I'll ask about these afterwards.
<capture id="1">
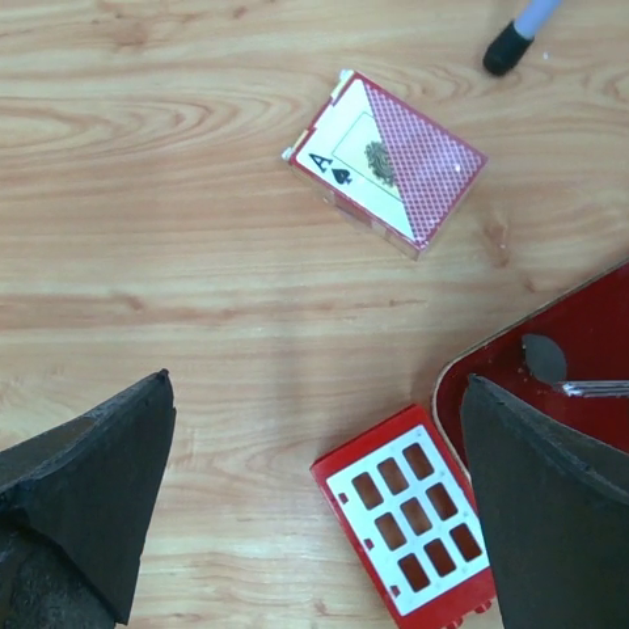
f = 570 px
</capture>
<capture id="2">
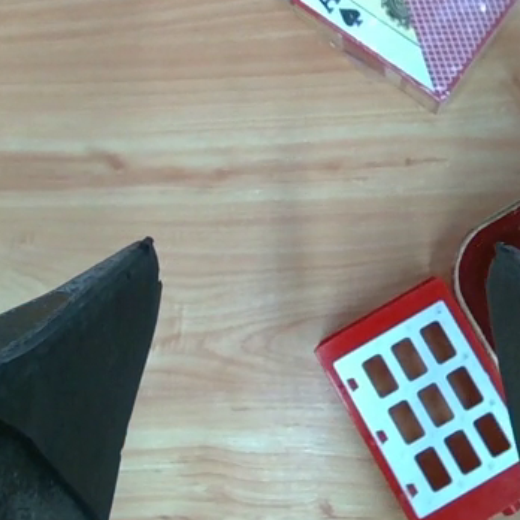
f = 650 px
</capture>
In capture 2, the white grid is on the right.
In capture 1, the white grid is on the right.
